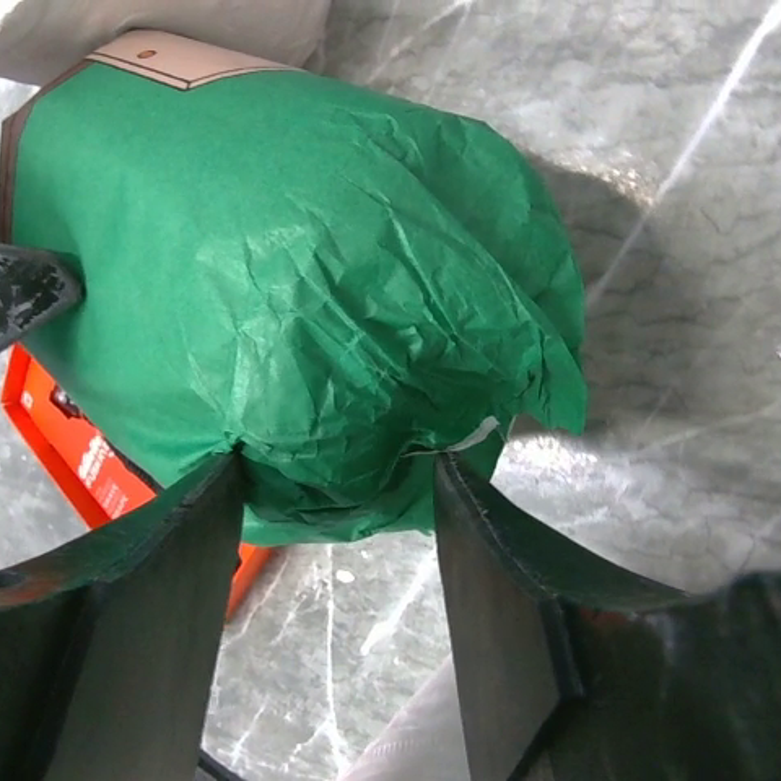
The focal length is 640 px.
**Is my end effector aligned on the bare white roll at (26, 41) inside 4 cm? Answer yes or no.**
No

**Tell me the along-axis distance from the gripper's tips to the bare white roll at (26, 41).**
~9.6 cm

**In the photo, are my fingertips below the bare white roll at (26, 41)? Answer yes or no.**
Yes

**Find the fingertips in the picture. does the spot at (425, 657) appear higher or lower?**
Lower

